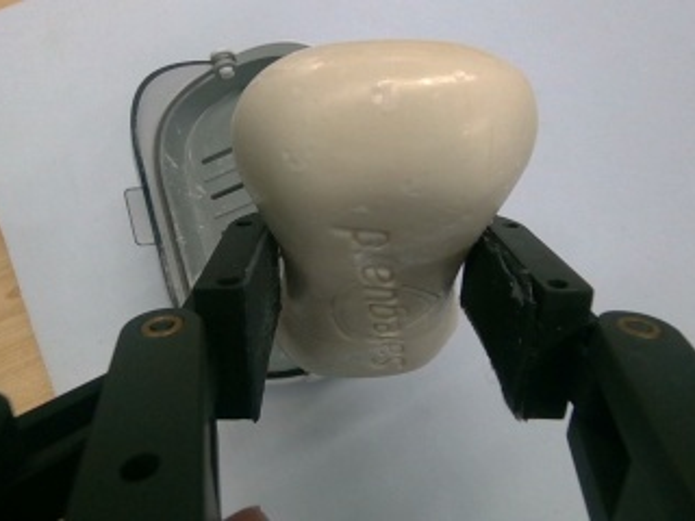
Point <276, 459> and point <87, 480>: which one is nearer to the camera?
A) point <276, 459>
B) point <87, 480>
B)
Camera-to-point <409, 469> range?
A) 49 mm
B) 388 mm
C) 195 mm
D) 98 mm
C)
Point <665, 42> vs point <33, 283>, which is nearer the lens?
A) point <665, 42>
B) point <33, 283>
B)
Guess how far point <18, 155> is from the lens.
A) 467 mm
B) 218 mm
B)
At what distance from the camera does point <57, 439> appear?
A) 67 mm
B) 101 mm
A)
